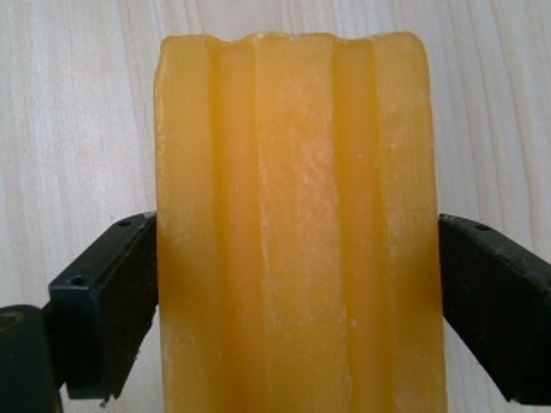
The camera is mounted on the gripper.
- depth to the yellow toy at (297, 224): 0.080m.
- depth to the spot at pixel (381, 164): 0.082m.
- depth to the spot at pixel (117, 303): 0.070m.
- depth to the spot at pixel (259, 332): 0.080m.
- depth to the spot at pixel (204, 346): 0.079m.
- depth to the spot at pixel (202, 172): 0.081m.
